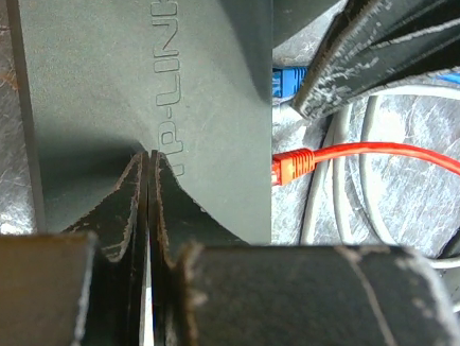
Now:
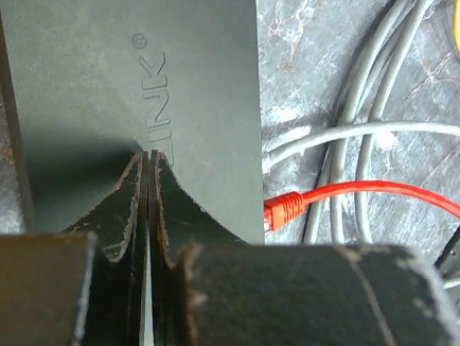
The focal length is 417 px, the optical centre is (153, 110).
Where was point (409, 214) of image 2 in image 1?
[424, 188]
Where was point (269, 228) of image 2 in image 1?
[277, 182]
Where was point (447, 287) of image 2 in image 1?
[459, 267]
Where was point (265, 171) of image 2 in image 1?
[276, 124]
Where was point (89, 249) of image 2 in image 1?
on the gripper
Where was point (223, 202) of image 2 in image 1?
[230, 143]
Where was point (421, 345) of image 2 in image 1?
on the gripper
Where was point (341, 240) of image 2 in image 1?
[352, 205]
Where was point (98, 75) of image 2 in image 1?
out of view
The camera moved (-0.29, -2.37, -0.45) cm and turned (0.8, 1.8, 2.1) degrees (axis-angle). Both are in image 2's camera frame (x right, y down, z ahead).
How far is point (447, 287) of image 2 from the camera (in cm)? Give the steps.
Match in image 1: (459, 267)
Lens distortion: too large to triangulate
Depth: about 32.9 cm
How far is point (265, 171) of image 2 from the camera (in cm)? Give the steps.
Match in image 1: (276, 124)
Lens distortion: small
Corrected for the turn = (276, 124) rotated by (-0.8, -1.8, -2.1) degrees = (262, 125)
Disparity in y = 125 - 171 = -46 px
Pixels from centre = 125 - 110 = 15 px
Depth = (focal length * move down - pixels from centre * move ahead) / disparity = (417 * (-2.37) - 15 * (-0.45)) / (-46) = (-988.29 - (-6.75)) / (-46) = -981.54 / (-46) = 21.3 cm
